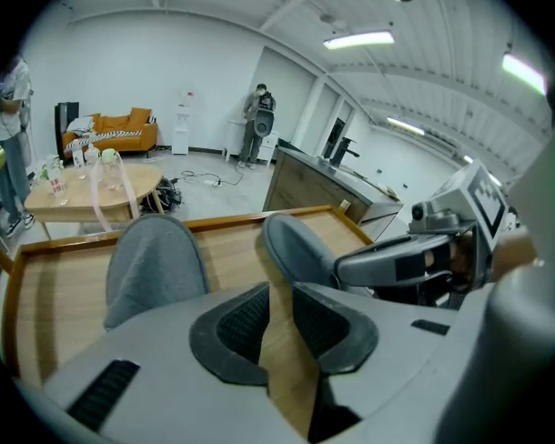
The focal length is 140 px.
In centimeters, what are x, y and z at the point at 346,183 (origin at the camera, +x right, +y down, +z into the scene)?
(20.0, -11.2, 36.7)

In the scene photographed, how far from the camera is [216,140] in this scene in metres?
2.421

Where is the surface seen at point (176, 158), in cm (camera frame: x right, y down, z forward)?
(-166.7, -103.5, 185.6)

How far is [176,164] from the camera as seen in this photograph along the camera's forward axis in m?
1.704

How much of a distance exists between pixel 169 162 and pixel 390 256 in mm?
2524

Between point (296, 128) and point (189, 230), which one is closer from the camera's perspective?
point (189, 230)

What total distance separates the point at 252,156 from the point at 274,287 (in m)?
2.593

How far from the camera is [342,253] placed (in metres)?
0.259

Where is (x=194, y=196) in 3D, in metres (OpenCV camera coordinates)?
(-0.863, -0.265, 1.288)

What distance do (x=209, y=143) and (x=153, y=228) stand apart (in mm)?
3035

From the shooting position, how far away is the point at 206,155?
7.700 feet

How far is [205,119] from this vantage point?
204.6cm

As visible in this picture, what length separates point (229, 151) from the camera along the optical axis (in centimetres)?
234.8

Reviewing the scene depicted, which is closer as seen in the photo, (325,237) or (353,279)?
(353,279)

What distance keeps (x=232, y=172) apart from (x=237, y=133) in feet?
2.685

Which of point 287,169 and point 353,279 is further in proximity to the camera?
point 287,169

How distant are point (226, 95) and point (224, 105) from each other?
17.8 cm

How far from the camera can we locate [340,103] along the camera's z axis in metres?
2.910

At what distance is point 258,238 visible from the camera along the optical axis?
21.3 centimetres

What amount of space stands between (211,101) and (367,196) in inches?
118.61

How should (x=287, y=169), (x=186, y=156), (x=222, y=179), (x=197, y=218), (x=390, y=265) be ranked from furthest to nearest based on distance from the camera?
(x=186, y=156) → (x=222, y=179) → (x=197, y=218) → (x=287, y=169) → (x=390, y=265)

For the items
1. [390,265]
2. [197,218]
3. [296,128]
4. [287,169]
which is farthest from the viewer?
[296,128]

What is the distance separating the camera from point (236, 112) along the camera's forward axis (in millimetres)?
2209
